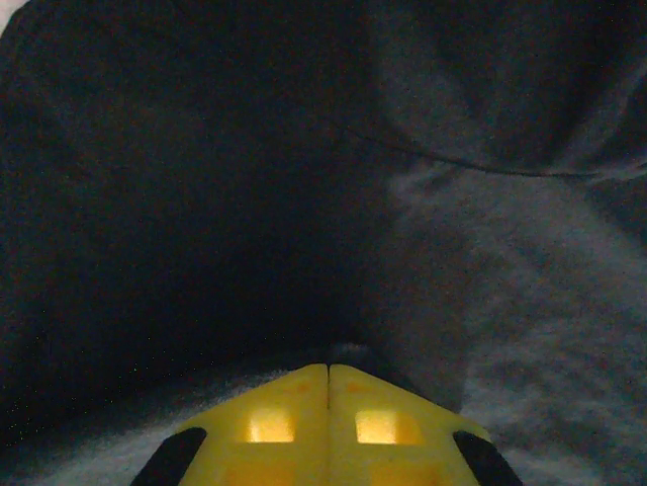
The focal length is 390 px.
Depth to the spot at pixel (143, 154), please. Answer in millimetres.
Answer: 150 millimetres
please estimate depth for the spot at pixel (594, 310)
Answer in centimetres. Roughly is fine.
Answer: 19 centimetres
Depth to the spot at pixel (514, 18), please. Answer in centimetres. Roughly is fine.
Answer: 15 centimetres
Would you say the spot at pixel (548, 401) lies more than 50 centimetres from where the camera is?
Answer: no
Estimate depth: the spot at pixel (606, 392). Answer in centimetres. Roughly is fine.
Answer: 20 centimetres
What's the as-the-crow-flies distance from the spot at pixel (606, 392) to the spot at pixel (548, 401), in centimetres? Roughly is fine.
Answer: 3 centimetres
